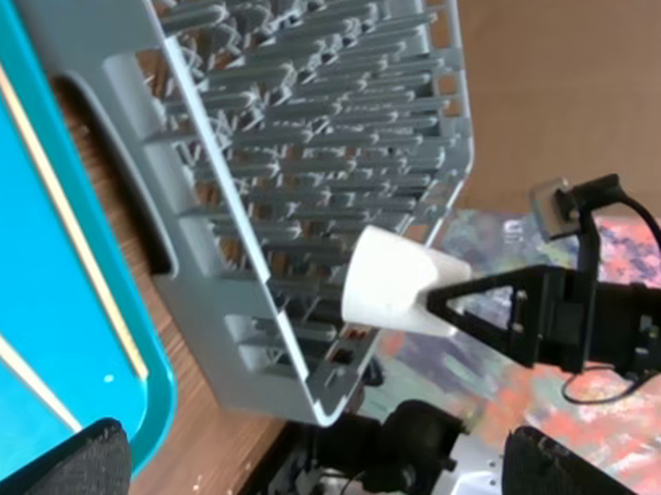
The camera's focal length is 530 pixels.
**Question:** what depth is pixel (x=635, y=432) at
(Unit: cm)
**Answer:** 103.7

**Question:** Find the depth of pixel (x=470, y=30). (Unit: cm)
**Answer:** 82.1

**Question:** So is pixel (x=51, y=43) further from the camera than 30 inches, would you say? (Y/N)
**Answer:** N

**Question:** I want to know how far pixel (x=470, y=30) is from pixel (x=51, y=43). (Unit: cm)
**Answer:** 68.1

